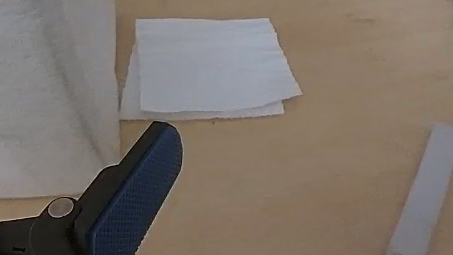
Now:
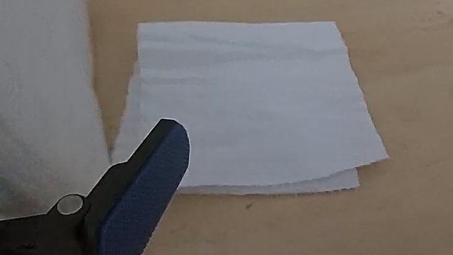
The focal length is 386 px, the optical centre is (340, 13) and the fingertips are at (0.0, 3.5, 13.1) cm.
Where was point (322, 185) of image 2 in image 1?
[259, 111]
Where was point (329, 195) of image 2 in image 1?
[264, 119]
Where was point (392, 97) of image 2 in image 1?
[308, 62]
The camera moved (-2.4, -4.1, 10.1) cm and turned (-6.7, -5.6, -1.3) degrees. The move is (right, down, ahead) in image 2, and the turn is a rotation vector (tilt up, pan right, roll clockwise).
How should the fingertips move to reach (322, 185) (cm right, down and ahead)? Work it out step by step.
In image 1: (259, 111)
Lens distortion: large, but it has little effect on this depth
Without the rotation = (259, 111) rotated by (6.7, 5.6, 1.3) degrees = (297, 62)
Shift in y = 62 - 185 = -123 px
Pixels from centre = 62 - 13 = 49 px
Depth = (focal length × move down - pixels from centre × move ahead) / shift = (386 × (-4.1) - 49 × 10.1) / (-123) = (-1582.6 - 494.9) / (-123) = -2077.5 / (-123) = 16.9 cm
Right of the camera ≈ -0.9 cm
Down from the camera ≈ 8.2 cm
From the fingertips = (right, down, depth) - fingertips = (-0.9, 8.2, 16.9) - (0.0, 3.5, 13.1) = (-0.9, 4.7, 3.8) cm
Between the fingers? no
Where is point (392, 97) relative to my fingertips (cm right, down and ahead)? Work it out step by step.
In image 1: (308, 62)
Lens distortion: small
Without the rotation = (308, 62) rotated by (6.7, 5.6, 1.3) degrees = (345, 16)
Shift in y = 16 - 97 = -81 px
Pixels from centre = 16 - 13 = 3 px
Depth = (focal length × move down - pixels from centre × move ahead) / shift = (386 × (-4.1) - 3 × 10.1) / (-81) = (-1582.6 - 30.3) / (-81) = -1612.9 / (-81) = 19.9 cm
Right of the camera = (x - centre x) × depth / focal length = (392 - 340) × 19.9 / 386 = 2.7 cm
Down from the camera = (y - centre y) × depth / focal length = (97 - 13) × 19.9 / 386 = 4.3 cm
From the fingertips = (right, down, depth) - fingertips = (2.7, 4.3, 19.9) - (0.0, 3.5, 13.1) = (2.7, 0.8, 6.8) cm
Between the fingers? no
